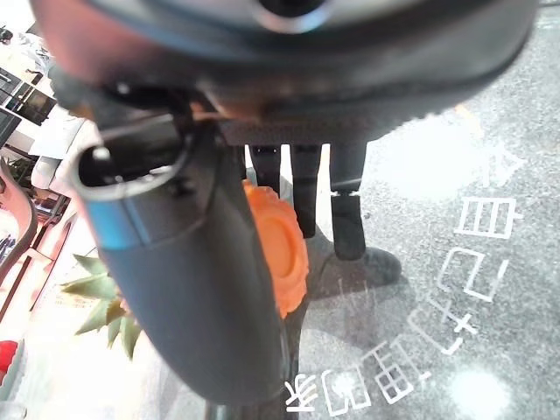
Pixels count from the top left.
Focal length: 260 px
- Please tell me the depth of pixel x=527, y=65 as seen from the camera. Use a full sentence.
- Seen from the camera, pixel x=527, y=65 lies at a depth of 12.7 cm.
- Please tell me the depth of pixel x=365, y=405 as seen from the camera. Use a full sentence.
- Seen from the camera, pixel x=365, y=405 lies at a depth of 11.0 cm.
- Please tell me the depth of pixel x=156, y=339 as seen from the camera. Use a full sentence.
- Seen from the camera, pixel x=156, y=339 lies at a depth of 6.0 cm.
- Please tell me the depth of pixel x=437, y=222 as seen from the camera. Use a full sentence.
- Seen from the camera, pixel x=437, y=222 lies at a depth of 12.2 cm.
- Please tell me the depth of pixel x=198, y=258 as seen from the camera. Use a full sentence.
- Seen from the camera, pixel x=198, y=258 lies at a depth of 5.3 cm.
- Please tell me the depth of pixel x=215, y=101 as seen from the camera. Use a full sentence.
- Seen from the camera, pixel x=215, y=101 lies at a depth of 5.1 cm.
